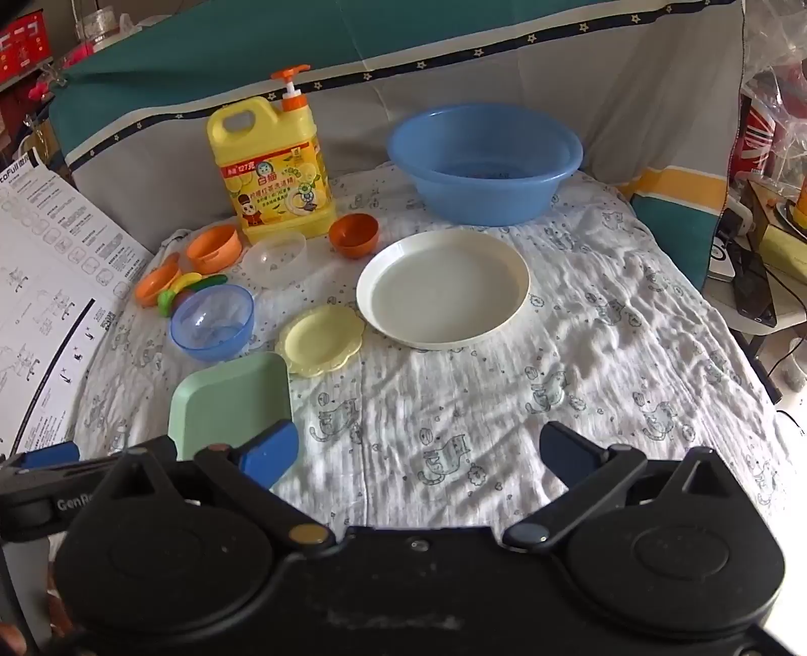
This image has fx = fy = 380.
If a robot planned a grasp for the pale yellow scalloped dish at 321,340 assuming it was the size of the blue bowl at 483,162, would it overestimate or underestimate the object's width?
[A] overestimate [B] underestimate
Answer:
[A] overestimate
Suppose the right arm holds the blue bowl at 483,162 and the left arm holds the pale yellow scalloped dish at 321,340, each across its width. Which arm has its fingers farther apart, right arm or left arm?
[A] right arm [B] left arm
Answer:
[A] right arm
